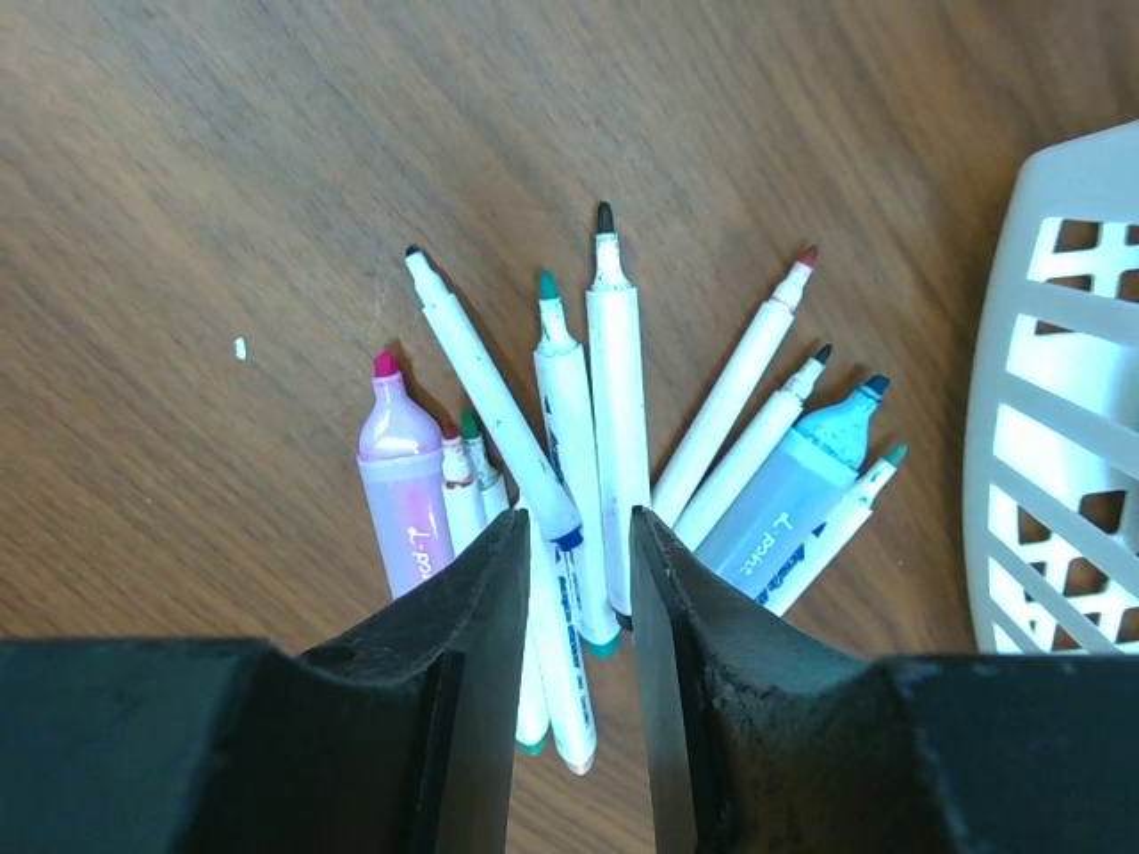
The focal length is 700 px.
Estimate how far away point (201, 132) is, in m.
0.16
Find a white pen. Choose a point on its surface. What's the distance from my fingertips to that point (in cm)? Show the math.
Where the fingertips would meet: at (577, 522), depth ≈ 14.9 cm
White pen: at (611, 298), depth ≈ 16.9 cm
Ahead = object depth − fingertip depth = 16.9 − 14.9 = 2.0 cm
Right of the fingertips ≈ 0.8 cm
Down from the fingertips ≈ -5.2 cm
Distance = √(ahead² + right² + down²) = √(2.0² + 0.8² + (-5.2)²) = 5.6 cm
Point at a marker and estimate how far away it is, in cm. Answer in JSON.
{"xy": [725, 401], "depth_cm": 18.4}
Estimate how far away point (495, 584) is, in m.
0.10
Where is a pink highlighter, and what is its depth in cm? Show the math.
Position in the image: (401, 436)
Edge pixels: (361, 477), (441, 468)
Size in the image = √((441 − 361)² + (477 − 468)²) = 81 px
True size ≈ 2.0 cm
Depth = focal length × true size / size in the image = 700 × 2.0 / 81 = 17.3 cm
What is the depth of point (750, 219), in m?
0.17
